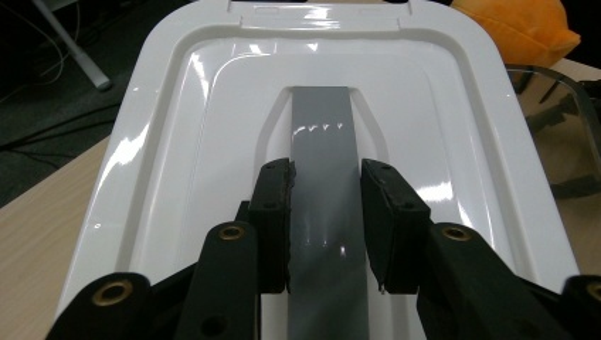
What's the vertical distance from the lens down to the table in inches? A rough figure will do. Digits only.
12

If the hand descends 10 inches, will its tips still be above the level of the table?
No.

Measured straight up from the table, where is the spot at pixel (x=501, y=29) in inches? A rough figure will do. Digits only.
3

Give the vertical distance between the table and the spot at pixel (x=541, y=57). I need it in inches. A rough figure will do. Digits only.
2

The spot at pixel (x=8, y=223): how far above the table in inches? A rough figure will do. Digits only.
0

